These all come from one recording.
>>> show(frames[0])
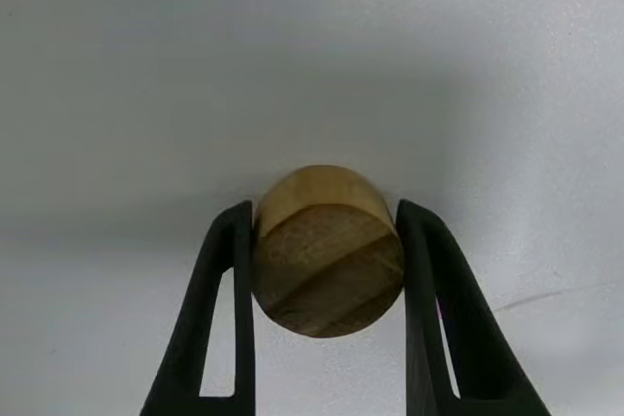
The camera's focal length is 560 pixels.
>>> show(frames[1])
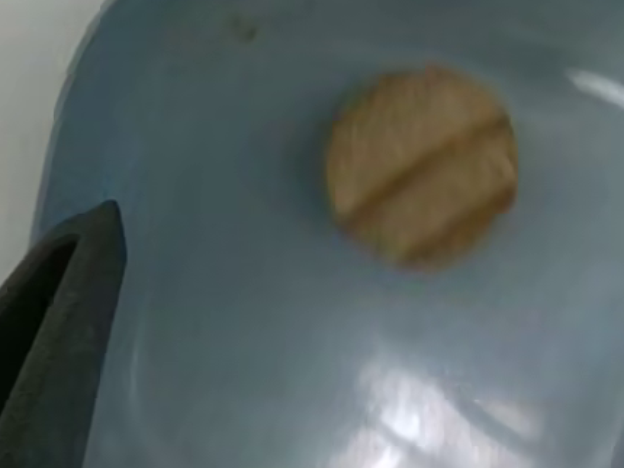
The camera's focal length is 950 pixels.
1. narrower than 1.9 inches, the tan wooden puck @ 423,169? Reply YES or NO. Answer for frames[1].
YES.
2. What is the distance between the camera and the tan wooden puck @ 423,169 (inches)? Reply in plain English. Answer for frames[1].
The depth is 6 inches.
